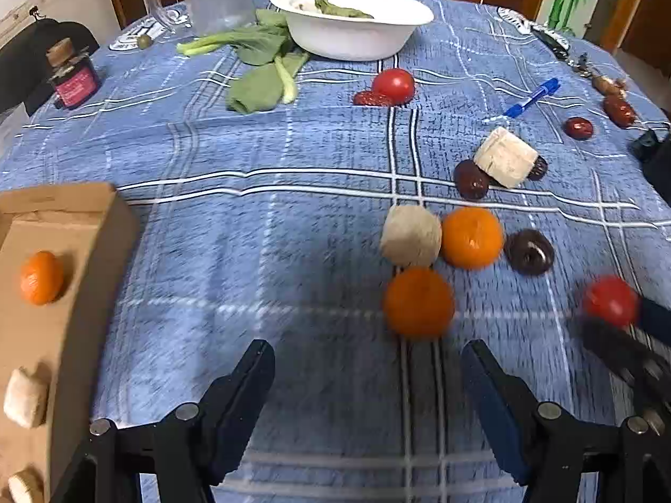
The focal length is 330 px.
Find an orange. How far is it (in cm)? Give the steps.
Pixel: (418, 306)
Edge pixels: (418, 267), (418, 338)
Size in the image = 338 − 267 = 71 px
Actual size ≈ 3.1 cm
Distance = focal length × actual size ÷ size in the image = 330 × 3.1 ÷ 71 = 14.4 cm
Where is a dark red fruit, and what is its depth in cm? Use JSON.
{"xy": [608, 299], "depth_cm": 12.7}
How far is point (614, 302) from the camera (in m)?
0.12
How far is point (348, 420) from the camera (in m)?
0.13
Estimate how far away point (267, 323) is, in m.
0.15
